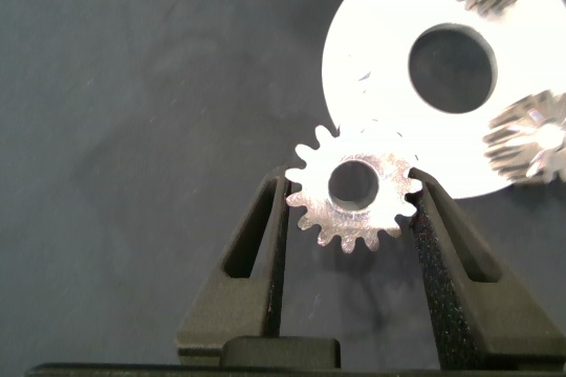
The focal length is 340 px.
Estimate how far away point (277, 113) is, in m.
0.188
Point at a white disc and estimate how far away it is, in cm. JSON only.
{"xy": [530, 36], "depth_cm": 18.3}
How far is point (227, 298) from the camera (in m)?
0.070
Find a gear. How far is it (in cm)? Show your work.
Pixel: (372, 148)
Edges: (352, 250), (355, 133)
Apparent size = sqrt((355 - 352)**2 + (250 - 133)**2) = 117 px
Actual size ~ 3.6 cm
Depth = focal length * actual size / apparent size = 340 * 3.6 / 117 = 10.5 cm
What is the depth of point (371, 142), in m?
0.103
